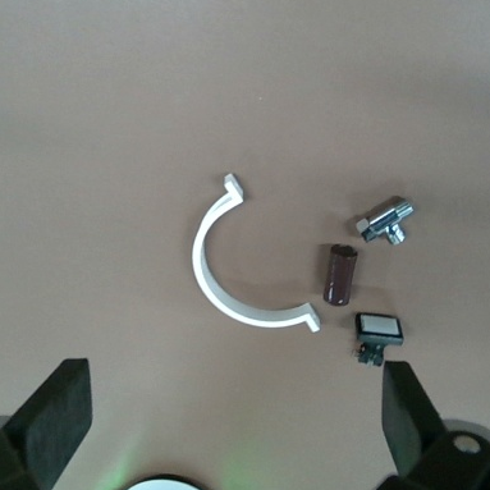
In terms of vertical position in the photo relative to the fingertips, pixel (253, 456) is further down.
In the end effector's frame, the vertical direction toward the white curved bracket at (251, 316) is down.
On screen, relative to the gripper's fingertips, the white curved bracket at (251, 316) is higher.
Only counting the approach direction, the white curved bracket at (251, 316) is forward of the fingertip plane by 38.4 cm.
